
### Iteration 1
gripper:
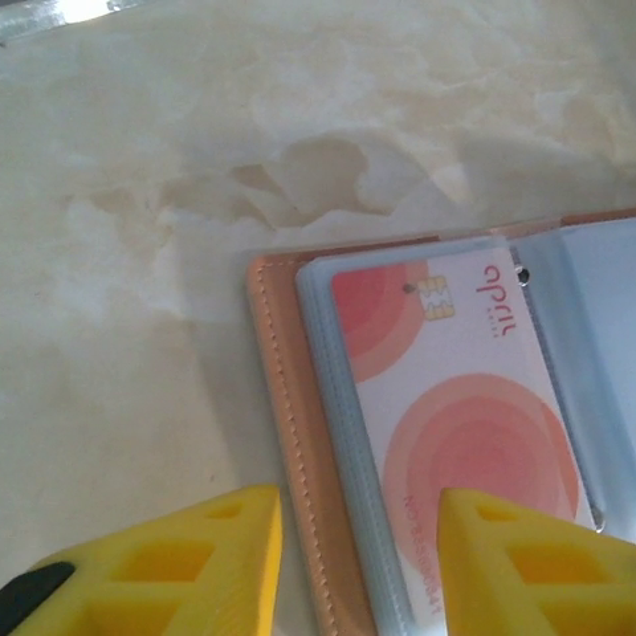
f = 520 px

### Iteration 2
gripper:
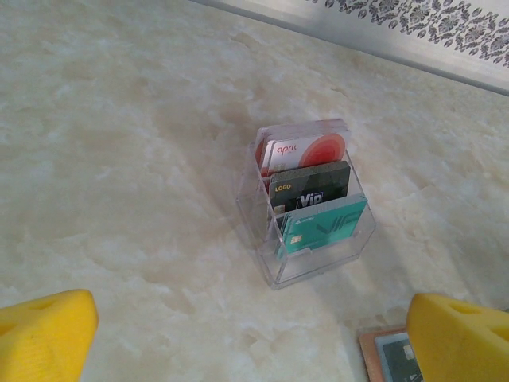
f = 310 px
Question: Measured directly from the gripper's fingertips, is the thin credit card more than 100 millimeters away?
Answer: yes

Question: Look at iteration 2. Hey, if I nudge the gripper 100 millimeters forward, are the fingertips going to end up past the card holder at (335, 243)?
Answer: no

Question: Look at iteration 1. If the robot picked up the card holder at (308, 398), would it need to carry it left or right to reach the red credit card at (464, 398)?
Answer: right

